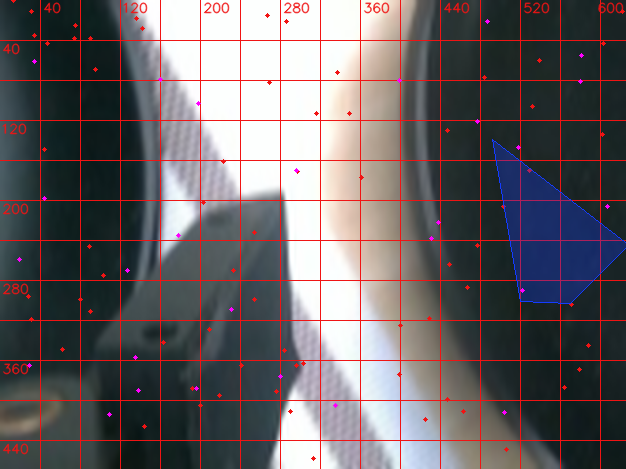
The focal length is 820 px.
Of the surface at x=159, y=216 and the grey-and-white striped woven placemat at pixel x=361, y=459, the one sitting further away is the grey-and-white striped woven placemat at pixel x=361, y=459.
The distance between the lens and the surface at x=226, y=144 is 195 mm.
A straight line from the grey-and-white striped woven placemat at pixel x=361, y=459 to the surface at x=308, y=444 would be 13 mm long.
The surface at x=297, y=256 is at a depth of 195 mm.
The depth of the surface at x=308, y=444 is 188 mm.
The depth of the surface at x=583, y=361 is 188 mm.
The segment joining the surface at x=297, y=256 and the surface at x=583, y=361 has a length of 72 mm.
